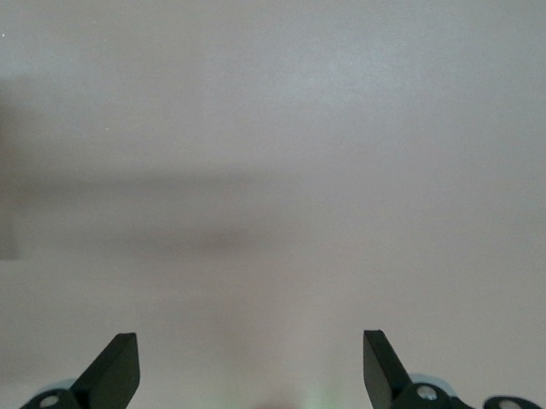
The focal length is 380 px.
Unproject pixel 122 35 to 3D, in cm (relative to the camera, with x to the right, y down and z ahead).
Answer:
(-22.3, -25.1, 56.0)

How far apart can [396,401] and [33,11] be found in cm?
68.3

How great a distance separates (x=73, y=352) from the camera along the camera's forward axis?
69.1 centimetres

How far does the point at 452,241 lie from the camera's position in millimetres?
622

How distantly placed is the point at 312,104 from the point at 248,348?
431 millimetres

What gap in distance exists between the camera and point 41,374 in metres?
0.704

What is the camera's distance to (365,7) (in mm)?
542

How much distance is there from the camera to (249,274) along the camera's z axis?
2.117 ft

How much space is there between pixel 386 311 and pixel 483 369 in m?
0.213

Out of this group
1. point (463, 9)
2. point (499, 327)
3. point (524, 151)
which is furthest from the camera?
point (499, 327)

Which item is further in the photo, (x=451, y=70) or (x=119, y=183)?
(x=119, y=183)

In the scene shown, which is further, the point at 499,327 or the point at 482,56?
the point at 499,327

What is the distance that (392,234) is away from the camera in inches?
24.49

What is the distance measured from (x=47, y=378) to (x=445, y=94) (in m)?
0.843

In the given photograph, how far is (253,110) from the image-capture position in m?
0.581

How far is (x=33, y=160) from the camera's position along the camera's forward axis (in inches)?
24.00

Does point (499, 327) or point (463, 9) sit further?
point (499, 327)

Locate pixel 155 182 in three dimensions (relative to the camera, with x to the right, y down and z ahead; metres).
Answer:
(-0.187, -0.036, 0.613)

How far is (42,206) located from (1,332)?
0.255 m

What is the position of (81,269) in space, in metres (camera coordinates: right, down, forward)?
(-0.326, 0.110, 0.652)

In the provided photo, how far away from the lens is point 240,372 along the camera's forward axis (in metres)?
0.692

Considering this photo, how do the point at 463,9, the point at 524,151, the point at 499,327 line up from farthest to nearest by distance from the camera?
the point at 499,327, the point at 524,151, the point at 463,9

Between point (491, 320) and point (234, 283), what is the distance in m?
0.445
